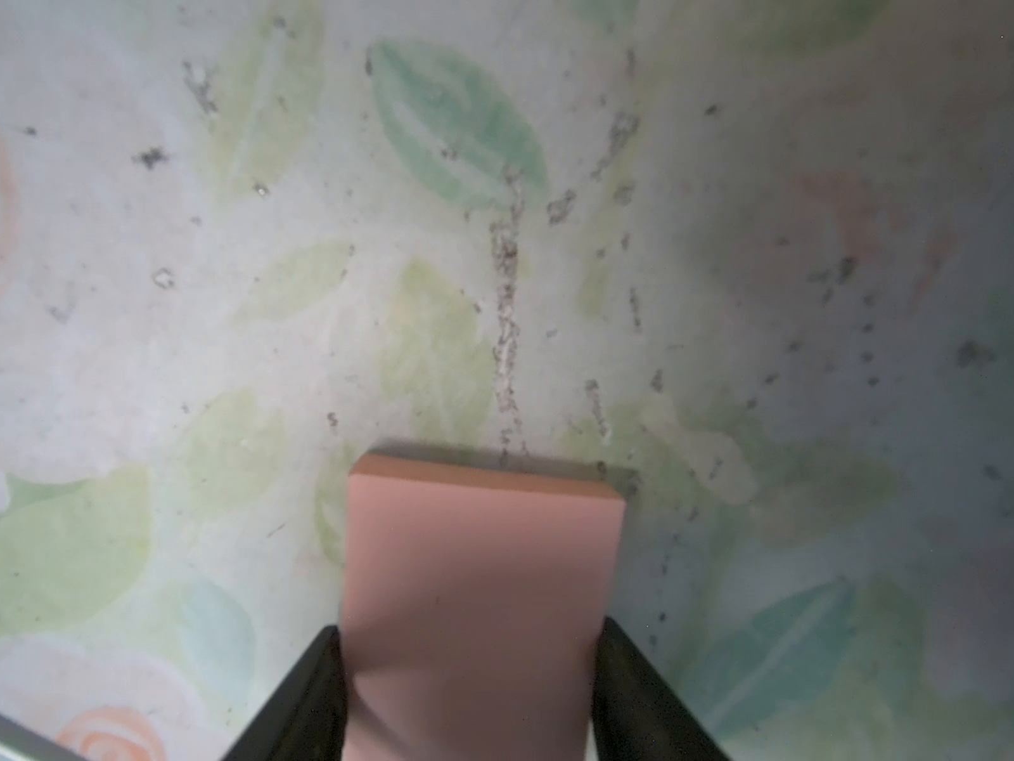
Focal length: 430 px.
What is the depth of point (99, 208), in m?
0.082
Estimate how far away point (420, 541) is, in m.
0.079
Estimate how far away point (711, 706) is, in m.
0.097
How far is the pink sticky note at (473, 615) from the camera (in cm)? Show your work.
Real span: about 5.0 cm
Edge pixels: (342, 606), (601, 625)
Span in pixels = sqrt((601 - 342)^2 + (625 - 606)^2) = 260 px
Depth = focal length * real span / span in pixels = 430 * 5.0 / 260 = 8.3 cm
